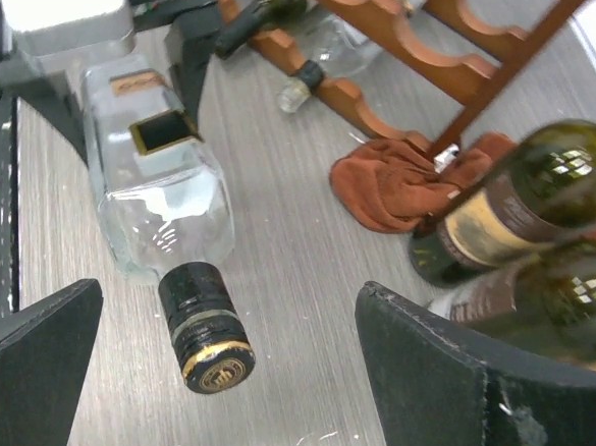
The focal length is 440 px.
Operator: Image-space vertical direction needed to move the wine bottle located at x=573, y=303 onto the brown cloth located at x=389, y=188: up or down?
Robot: up
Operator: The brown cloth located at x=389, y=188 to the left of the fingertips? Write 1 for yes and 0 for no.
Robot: 0
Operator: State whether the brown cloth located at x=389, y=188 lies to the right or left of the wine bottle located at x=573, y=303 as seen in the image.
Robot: left
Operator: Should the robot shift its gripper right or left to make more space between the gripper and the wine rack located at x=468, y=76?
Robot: left
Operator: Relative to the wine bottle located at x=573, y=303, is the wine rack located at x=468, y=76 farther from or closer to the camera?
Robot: farther
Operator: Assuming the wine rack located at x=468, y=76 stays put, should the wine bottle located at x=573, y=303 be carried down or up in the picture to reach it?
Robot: up
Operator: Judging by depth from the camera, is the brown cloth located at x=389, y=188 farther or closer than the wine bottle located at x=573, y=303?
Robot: farther
